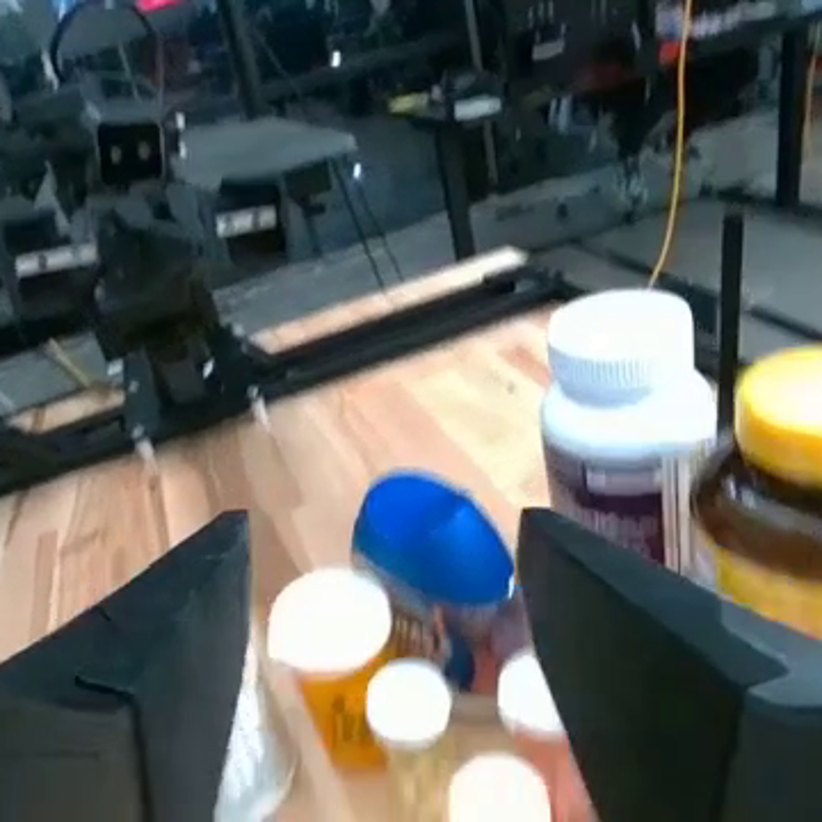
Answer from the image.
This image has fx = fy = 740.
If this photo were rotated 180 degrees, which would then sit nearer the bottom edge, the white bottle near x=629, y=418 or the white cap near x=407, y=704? the white bottle
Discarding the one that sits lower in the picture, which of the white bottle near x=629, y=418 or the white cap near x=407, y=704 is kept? the white bottle
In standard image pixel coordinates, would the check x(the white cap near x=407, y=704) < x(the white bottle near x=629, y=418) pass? yes
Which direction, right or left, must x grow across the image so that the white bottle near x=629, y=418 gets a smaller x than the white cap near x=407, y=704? left
